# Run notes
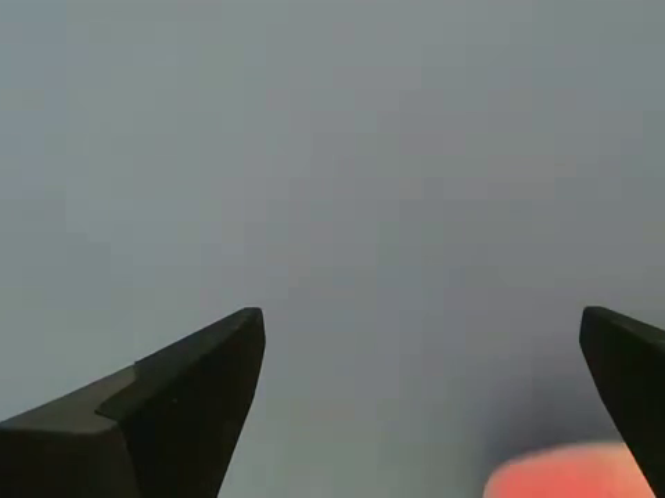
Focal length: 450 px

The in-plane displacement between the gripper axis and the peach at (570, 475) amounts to 51 millimeters to the right and 61 millimeters down.
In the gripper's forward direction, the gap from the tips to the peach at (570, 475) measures 15 millimeters.
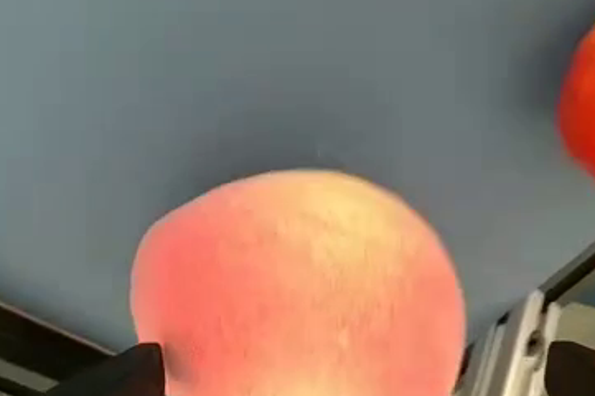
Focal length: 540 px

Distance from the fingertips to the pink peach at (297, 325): 14 millimeters.
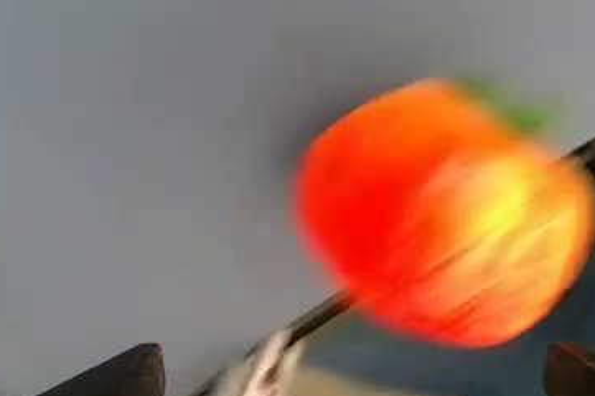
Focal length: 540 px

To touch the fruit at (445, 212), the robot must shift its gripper 25 millimeters to the right, 26 millimeters up and 29 millimeters forward.
